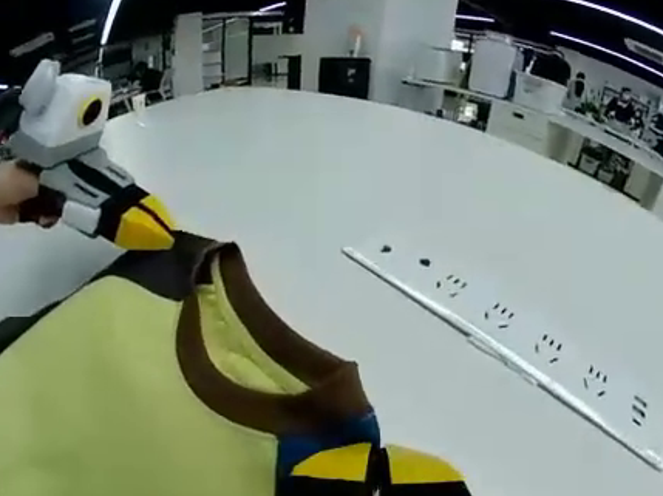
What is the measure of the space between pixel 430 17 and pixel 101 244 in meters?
2.924

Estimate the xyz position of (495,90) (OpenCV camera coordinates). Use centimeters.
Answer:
(98.7, -104.5, 171.6)

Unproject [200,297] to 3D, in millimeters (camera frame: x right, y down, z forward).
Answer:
(-85, 29, 196)

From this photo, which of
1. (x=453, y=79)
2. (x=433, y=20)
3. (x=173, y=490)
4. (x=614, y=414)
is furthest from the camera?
(x=433, y=20)

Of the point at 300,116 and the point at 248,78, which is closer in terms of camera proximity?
the point at 300,116

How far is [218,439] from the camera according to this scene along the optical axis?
126 millimetres

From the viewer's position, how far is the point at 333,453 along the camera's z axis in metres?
0.092

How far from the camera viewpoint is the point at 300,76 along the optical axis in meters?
2.791

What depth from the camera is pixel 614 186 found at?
2871mm

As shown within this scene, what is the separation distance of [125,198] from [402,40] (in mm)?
2614

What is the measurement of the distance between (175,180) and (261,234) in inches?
8.26

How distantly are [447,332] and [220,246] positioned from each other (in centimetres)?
16.4

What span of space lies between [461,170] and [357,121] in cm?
31.5

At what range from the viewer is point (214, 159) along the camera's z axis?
1.515 ft

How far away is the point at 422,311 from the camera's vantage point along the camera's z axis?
8.03 inches

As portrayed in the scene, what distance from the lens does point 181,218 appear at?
30.9 centimetres

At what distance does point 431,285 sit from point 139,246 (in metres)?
0.221

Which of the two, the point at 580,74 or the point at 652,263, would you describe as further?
the point at 580,74

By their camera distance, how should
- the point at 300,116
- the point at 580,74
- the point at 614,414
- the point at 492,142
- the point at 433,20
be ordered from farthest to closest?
1. the point at 580,74
2. the point at 433,20
3. the point at 300,116
4. the point at 492,142
5. the point at 614,414

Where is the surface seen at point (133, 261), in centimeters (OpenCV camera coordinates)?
(-15.4, 0.5, 22.0)

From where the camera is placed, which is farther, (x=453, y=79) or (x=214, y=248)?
(x=453, y=79)

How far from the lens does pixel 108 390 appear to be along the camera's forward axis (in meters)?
0.139

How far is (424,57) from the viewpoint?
6.617 ft
